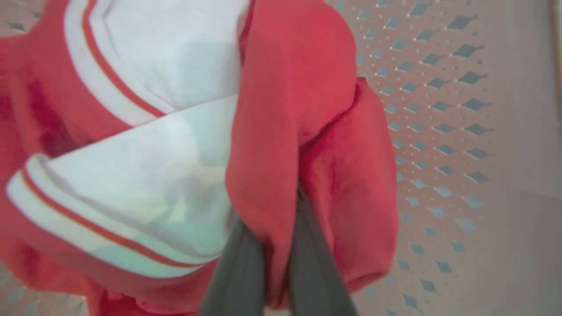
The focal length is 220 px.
### What's the z-distance of the spot at (462,305) from the camera? Use cm. No need to be exact. Say it as you would aloud.
Nine centimetres

### Tell me how far into the scene the spot at (474,227) sits, measured from the camera. Use cm. No need to be exact. Say it as you would aloud.
Ten centimetres

### The spot at (479,158): less than 21 centimetres from camera? (Y/N)
Y

### Which is closest to the camera between the spot at (431,184) and the spot at (473,208)?
The spot at (473,208)

